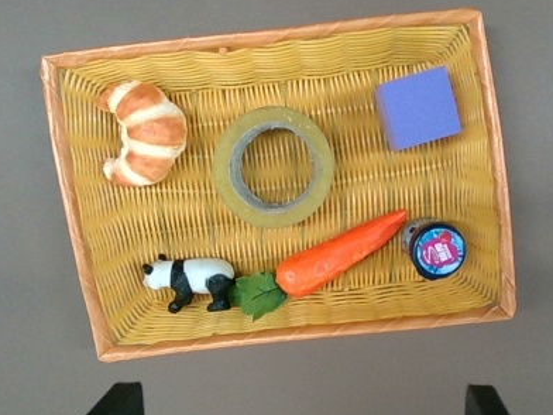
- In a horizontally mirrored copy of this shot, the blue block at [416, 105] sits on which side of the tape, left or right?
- Left.
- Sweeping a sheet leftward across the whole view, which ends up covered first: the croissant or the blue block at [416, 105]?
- The blue block.
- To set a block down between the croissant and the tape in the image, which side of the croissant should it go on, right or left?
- Right.
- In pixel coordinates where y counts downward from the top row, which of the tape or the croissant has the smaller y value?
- The croissant.
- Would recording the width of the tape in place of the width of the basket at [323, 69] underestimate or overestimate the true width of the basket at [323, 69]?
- Underestimate.
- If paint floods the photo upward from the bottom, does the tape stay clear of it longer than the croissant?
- No.
